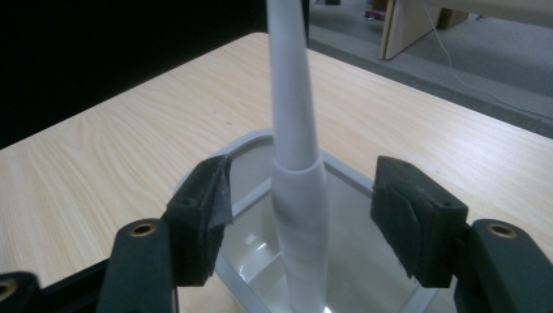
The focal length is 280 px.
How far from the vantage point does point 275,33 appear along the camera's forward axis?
0.238 feet

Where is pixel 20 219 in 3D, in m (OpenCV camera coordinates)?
(-0.247, 0.061, 0.272)

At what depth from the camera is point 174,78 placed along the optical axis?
0.43 m

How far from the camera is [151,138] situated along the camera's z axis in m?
0.34

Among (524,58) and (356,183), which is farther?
(524,58)

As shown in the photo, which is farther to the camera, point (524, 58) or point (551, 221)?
point (524, 58)

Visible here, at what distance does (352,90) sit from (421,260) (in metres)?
0.33

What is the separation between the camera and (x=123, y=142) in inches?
13.19

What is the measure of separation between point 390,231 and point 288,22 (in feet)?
0.22

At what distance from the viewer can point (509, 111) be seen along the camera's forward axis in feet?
4.26

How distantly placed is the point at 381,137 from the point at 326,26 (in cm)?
199.8

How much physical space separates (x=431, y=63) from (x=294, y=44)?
184.7 cm

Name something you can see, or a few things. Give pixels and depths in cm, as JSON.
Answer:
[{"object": "handle", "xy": [296, 162], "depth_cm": 9.2}, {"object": "container", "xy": [252, 153], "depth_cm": 16.4}]

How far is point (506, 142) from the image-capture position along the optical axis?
293 mm

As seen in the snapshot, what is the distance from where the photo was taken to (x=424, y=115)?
33.0cm

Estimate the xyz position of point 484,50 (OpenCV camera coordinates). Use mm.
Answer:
(1235, -629, 1665)

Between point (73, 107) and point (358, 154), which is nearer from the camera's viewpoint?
point (358, 154)

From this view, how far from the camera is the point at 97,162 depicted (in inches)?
12.44
